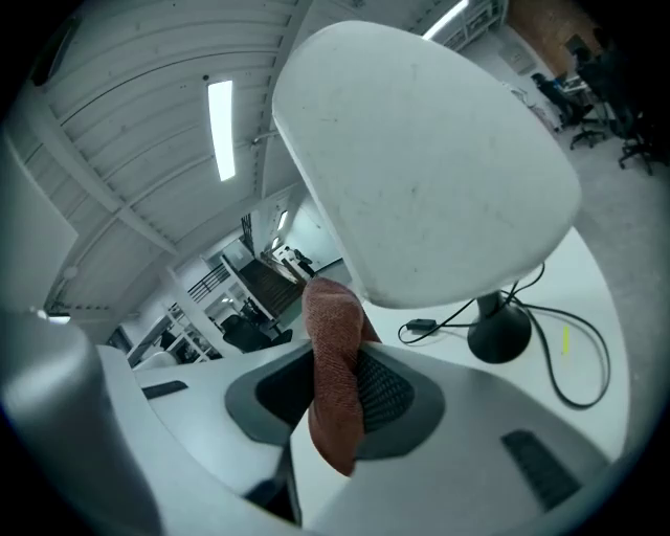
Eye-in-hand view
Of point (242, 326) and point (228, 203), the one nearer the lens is point (242, 326).
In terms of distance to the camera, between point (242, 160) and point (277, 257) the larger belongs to point (277, 257).
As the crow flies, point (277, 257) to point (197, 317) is three hundred thirty-four centimetres.
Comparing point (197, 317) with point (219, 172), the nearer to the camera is point (219, 172).
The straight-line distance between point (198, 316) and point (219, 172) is two hundred thirty-one centimetres.
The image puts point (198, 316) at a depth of two hundred twelve centimetres.
